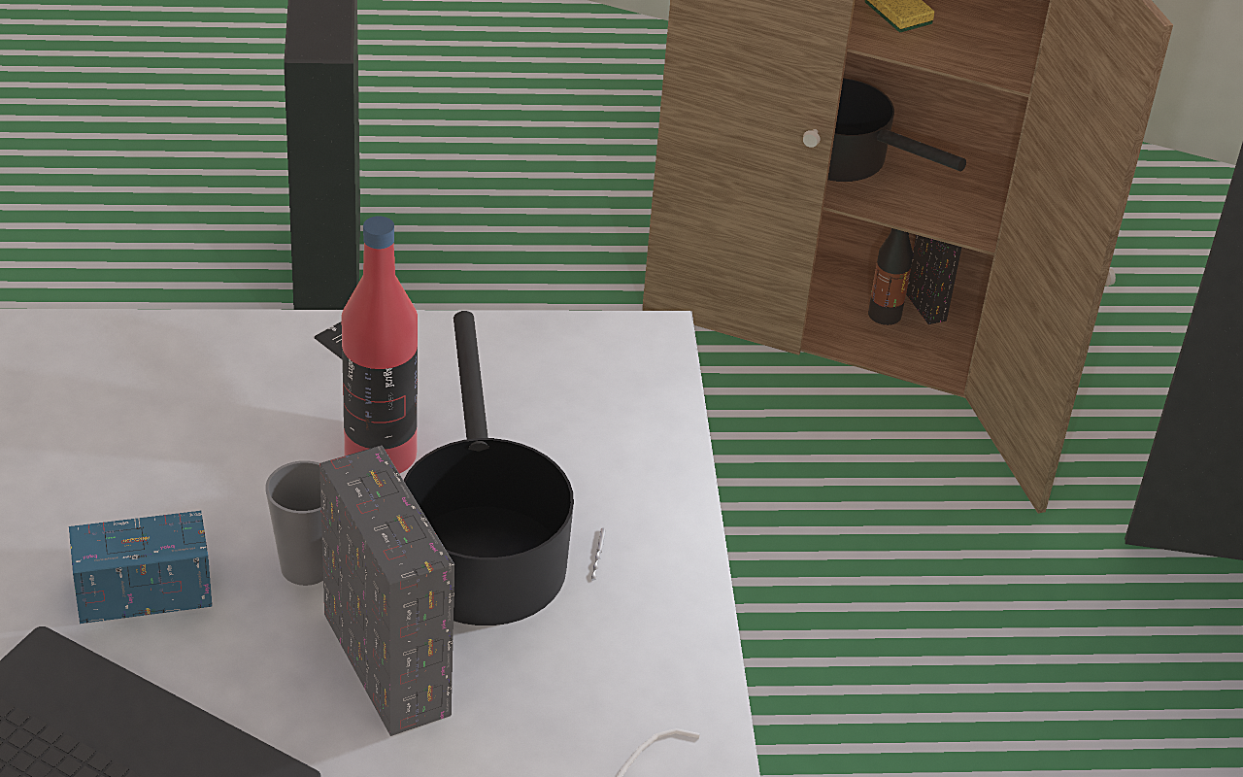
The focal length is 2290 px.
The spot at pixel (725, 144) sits 375 cm from the camera.
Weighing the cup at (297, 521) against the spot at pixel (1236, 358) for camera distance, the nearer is the cup at (297, 521).
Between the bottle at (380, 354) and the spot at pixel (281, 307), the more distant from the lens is the spot at pixel (281, 307).
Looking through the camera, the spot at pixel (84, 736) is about 209 cm away.
